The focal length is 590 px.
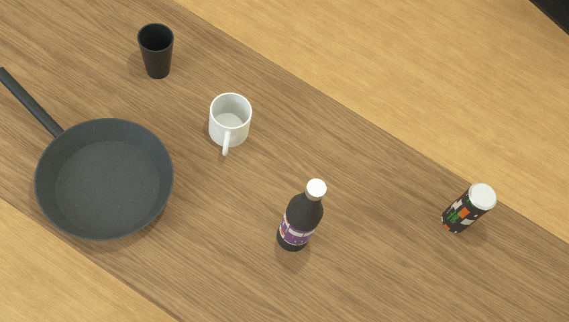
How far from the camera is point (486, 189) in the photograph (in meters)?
1.05

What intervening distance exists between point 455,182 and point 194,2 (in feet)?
4.25

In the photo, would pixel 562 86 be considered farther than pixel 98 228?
Yes

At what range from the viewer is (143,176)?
1.10 metres

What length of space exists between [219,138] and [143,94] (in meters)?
0.19

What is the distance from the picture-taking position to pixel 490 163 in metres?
2.01

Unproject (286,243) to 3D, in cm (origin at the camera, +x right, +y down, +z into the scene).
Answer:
(0.3, 14.9, 105.9)

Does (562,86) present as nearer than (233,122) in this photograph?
No

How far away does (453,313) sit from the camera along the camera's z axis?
1080 millimetres

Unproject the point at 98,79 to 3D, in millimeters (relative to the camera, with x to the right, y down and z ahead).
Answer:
(-373, -164, 1183)

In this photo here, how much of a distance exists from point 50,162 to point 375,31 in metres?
1.44

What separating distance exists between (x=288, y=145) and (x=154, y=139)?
0.26 meters

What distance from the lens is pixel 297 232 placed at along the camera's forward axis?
3.253ft

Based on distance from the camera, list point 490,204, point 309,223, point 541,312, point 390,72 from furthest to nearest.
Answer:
1. point 390,72
2. point 541,312
3. point 490,204
4. point 309,223

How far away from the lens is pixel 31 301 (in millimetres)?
1597

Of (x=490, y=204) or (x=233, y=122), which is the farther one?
(x=233, y=122)

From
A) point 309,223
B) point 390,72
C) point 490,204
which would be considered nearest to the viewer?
point 309,223

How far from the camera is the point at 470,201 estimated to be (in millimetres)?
1040

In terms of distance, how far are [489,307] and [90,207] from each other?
2.477ft

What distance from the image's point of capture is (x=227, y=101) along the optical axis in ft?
3.77

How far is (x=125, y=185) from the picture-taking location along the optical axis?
1090 millimetres

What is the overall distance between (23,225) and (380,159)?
3.530 ft

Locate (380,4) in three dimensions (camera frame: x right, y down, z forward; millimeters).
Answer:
(365, -599, 2250)
